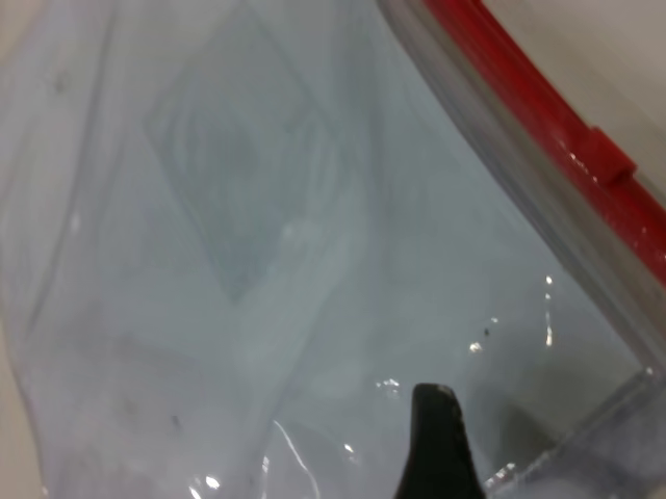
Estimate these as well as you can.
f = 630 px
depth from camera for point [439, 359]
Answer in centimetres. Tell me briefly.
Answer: The distance between the lens and point [439, 359] is 17.2 centimetres.
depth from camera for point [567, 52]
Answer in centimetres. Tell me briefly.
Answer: The distance between the lens and point [567, 52] is 16.7 centimetres.
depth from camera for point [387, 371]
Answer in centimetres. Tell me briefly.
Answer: The distance between the lens and point [387, 371] is 18.0 centimetres.
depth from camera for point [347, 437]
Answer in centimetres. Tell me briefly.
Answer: The distance between the lens and point [347, 437] is 18.3 centimetres.
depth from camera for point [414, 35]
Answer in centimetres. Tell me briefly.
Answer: The distance between the lens and point [414, 35] is 19.4 centimetres.
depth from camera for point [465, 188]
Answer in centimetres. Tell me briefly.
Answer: The distance between the lens and point [465, 188] is 17.6 centimetres.
